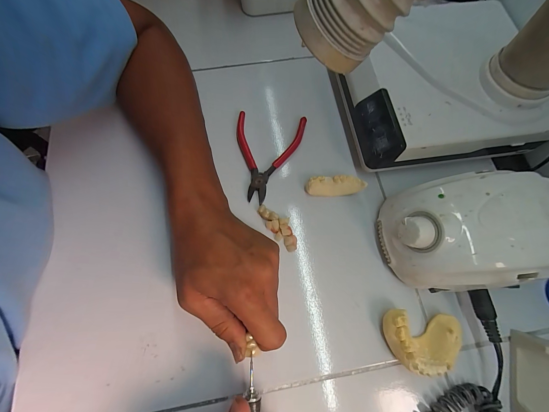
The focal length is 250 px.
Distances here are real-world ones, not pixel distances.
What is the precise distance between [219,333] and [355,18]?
0.825 feet

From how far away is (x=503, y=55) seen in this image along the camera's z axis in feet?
0.786

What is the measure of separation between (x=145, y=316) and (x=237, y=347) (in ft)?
0.367

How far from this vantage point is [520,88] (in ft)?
0.774

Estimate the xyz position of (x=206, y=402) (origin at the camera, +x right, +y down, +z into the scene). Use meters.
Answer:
(-0.063, 0.183, 0.230)

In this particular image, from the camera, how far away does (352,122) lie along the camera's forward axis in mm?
287

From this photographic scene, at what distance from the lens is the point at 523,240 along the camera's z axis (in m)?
0.200

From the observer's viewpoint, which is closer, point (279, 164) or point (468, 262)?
point (468, 262)

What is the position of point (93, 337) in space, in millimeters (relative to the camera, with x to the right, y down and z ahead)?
(-181, 131, 247)

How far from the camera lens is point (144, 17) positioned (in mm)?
268

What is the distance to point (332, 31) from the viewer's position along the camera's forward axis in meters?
0.160

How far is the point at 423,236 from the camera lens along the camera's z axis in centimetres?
21.7

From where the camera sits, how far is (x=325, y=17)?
0.154 meters

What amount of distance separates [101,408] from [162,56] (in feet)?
1.144

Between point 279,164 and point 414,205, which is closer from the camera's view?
point 414,205

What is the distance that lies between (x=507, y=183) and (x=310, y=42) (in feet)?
0.678

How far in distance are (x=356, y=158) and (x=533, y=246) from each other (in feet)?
0.580

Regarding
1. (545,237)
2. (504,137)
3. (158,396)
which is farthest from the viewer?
(504,137)

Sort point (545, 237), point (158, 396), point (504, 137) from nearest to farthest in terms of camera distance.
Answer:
point (545, 237), point (158, 396), point (504, 137)

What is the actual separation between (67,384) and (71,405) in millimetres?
18

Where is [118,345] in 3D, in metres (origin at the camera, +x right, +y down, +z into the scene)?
(-0.154, 0.137, 0.243)

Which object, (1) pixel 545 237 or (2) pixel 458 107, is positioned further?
(2) pixel 458 107

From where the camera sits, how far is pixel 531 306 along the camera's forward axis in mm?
260
